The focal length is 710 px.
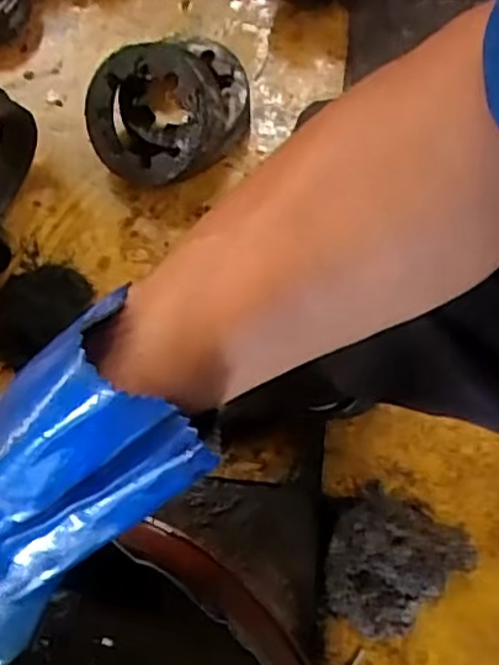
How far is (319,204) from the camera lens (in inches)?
10.82

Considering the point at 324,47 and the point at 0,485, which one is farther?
the point at 324,47

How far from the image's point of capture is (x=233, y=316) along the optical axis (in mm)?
277

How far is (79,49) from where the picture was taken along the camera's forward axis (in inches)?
38.52

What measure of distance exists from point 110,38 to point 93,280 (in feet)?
1.185

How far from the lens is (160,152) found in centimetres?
88.4

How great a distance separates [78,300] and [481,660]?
613mm

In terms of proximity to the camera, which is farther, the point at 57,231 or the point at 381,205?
the point at 57,231

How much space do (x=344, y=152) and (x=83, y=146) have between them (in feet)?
2.547

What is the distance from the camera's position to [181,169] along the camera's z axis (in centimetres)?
85.9

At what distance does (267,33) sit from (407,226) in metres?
0.853

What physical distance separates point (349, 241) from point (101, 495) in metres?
0.134

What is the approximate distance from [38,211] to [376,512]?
0.563 m

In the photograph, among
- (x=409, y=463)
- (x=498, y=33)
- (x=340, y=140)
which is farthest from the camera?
(x=409, y=463)

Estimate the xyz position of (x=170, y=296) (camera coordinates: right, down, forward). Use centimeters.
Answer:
(-3.1, -1.4, 27.8)

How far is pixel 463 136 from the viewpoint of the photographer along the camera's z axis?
260 millimetres

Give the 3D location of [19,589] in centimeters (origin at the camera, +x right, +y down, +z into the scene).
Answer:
(-9.1, 10.1, 28.0)

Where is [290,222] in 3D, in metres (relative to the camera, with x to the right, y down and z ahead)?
(0.016, -0.043, 0.277)

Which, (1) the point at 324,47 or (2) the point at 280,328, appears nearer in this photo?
(2) the point at 280,328

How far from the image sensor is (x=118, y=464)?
0.878ft

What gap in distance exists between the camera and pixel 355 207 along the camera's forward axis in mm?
272

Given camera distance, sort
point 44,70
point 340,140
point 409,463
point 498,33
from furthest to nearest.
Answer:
point 44,70
point 409,463
point 340,140
point 498,33

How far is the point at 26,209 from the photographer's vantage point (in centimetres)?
91.2
